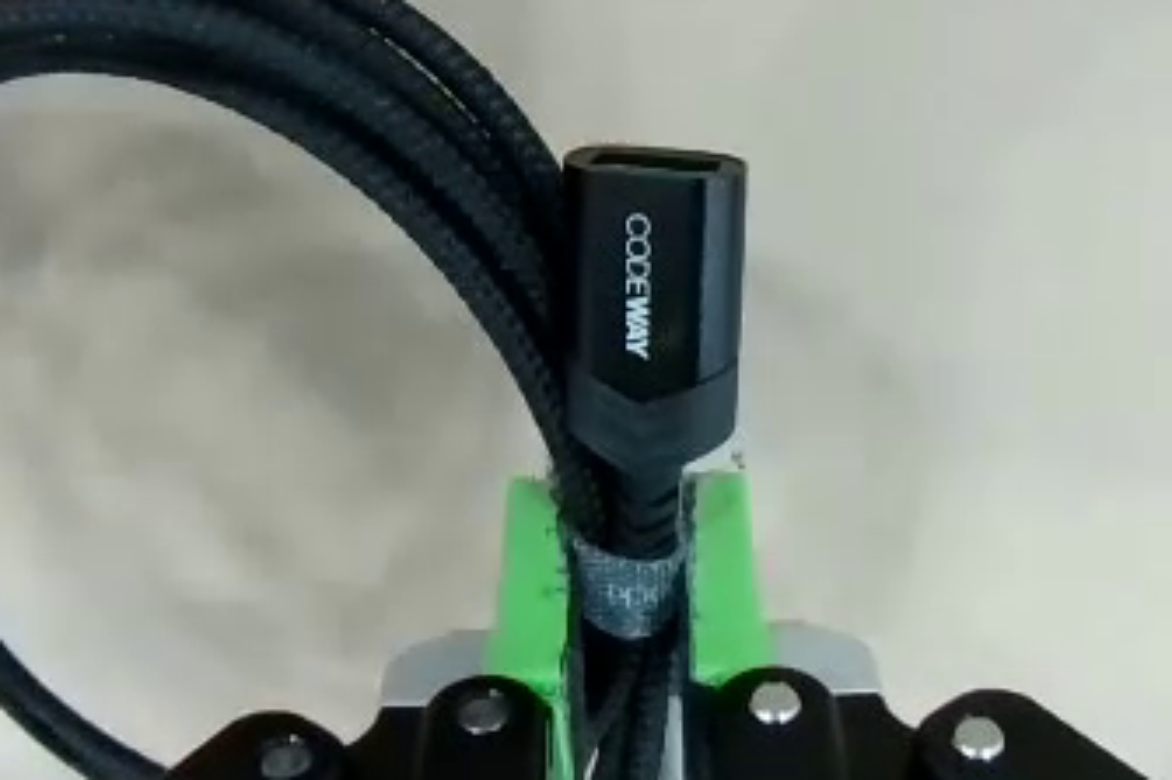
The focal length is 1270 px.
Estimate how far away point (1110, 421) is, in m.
0.199
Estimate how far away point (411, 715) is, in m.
0.103
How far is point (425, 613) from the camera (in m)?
0.208
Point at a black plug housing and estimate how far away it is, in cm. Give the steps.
Location: (652, 215)
Edges: (654, 152), (654, 487)
Size in pixels = 487 - 152 = 335 px
True size: about 3.5 cm
Distance from the camera = focal length * true size / size in pixels = 1270 * 3.5 / 335 = 13.3 cm
